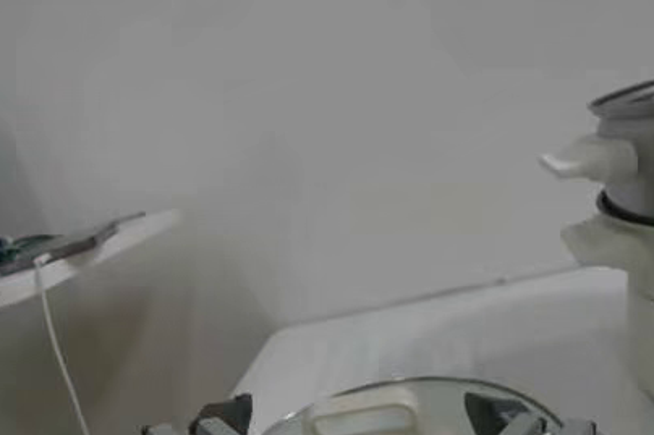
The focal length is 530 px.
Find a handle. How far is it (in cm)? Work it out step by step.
Location: (598, 159)
Endpoints: (548, 153), (636, 163)
Apparent size = sqrt((636 - 548)**2 + (163 - 153)**2) = 89 px
Real size ~ 5.9 cm
Distance = focal length * real size / apparent size = 530 * 5.9 / 89 = 35.1 cm
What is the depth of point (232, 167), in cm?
72.8
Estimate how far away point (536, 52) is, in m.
0.62
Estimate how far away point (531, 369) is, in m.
0.48
